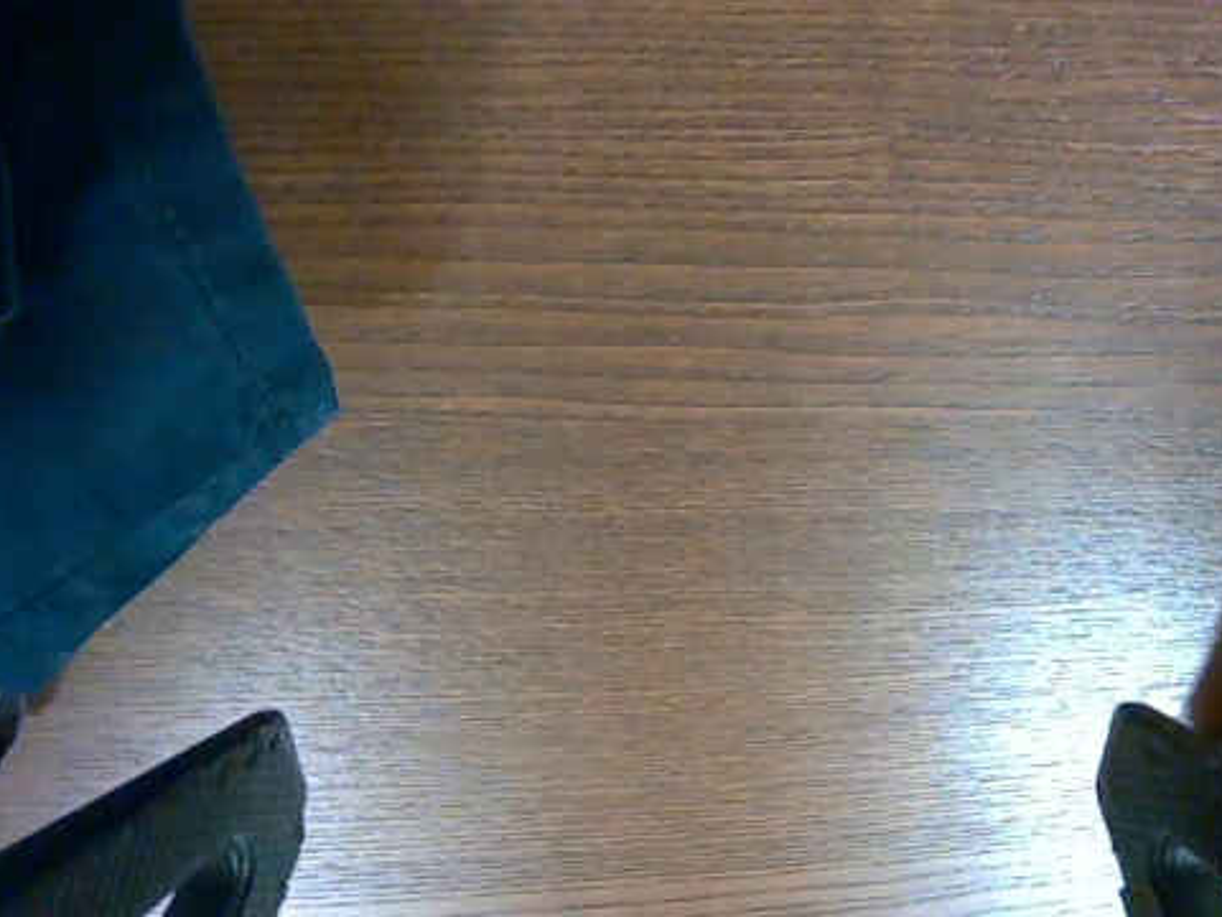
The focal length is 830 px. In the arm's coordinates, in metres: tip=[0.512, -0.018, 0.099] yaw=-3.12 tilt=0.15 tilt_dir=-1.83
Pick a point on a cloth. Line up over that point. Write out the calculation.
Cloth: at (113, 373)
Spot straight below the gripper: (686, 470)
Gap right in the image ≈ -0.083 m
Gap up in the image ≈ 0.036 m
Image right, in the arm's axes = (cos(yaw), sin(yaw)) = (cos(-3.12), sin(-3.12)) = (-1.000, -0.022)
Image up, in the arm's axes = (-sin(yaw), cos(yaw)) = (0.022, -1.000)
Move = gap right * image right + gap up * image up = -0.083 * (-1.000, -0.022) + 0.036 * (0.022, -1.000) = (0.084, -0.034) m
Goal = tip + move = (0.512, -0.018) + (0.084, -0.034) = (0.596, -0.052) m
Distance to move = sqrt(0.084^2 + (-0.034)^2) = 0.091 m
Lined up before the move (within 0.02 m)? 0.091 >= 0.02, so no
